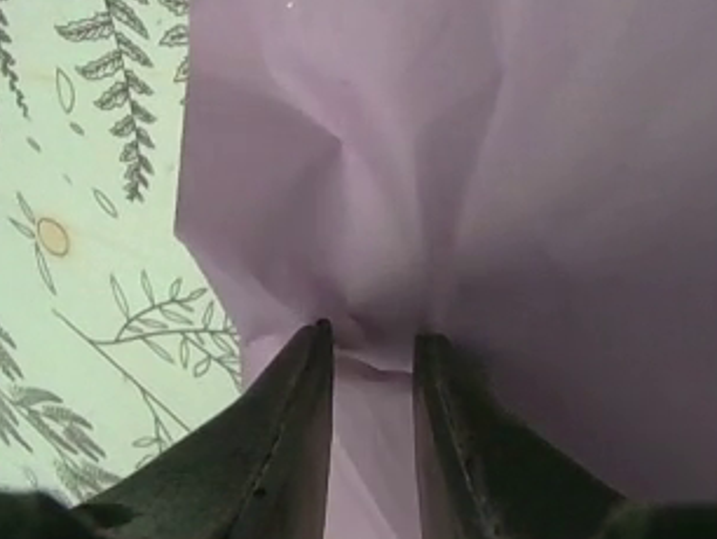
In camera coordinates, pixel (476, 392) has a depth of 4 inches.
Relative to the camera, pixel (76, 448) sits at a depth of 9 inches.
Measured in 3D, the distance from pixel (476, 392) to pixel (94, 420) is 5 inches.
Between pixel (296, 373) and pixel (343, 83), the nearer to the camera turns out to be pixel (296, 373).
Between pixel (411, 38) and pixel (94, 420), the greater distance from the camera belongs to pixel (94, 420).
